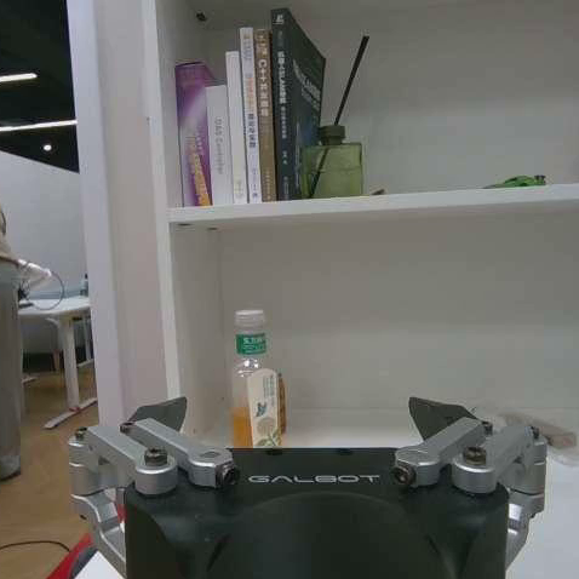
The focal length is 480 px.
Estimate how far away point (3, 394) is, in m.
2.357
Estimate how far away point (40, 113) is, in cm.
565.9
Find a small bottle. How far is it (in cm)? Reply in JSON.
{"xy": [254, 382], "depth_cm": 63.3}
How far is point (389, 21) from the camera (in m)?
0.781
